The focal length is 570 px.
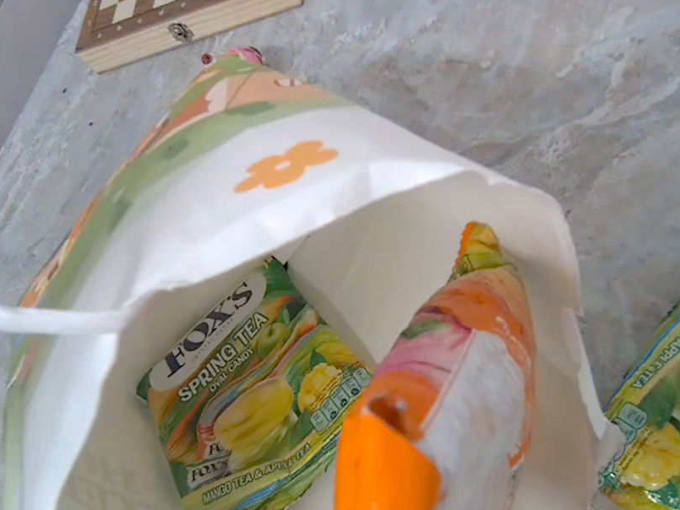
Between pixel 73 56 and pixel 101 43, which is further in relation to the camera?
pixel 73 56

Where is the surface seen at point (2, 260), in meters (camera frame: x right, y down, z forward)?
(-0.327, 0.008, 0.553)

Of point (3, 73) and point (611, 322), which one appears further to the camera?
point (3, 73)

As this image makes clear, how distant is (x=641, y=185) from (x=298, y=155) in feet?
0.867

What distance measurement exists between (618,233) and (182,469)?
0.274m

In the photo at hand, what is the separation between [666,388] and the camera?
250mm

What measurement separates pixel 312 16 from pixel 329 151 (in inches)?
16.13

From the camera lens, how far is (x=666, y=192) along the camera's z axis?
1.049 feet

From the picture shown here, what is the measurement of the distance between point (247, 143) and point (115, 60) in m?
0.507

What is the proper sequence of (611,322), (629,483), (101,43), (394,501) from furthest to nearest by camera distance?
(101,43)
(611,322)
(629,483)
(394,501)

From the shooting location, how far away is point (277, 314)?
33.8 cm

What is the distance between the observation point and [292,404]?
0.297 m

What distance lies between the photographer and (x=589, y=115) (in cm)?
35.9

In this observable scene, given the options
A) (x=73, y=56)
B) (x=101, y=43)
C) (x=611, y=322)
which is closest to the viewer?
(x=611, y=322)

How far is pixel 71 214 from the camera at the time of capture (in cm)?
53.7

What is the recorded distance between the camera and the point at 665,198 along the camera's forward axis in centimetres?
31.9

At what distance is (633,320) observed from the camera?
0.298 m

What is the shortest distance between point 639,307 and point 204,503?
251 millimetres

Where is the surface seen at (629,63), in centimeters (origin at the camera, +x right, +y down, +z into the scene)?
(17.8, -10.8, 36.2)

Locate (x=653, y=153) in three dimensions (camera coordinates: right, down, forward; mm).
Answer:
(179, -52, 332)

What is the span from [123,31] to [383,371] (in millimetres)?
557

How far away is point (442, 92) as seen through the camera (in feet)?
1.357

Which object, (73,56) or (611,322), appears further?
(73,56)
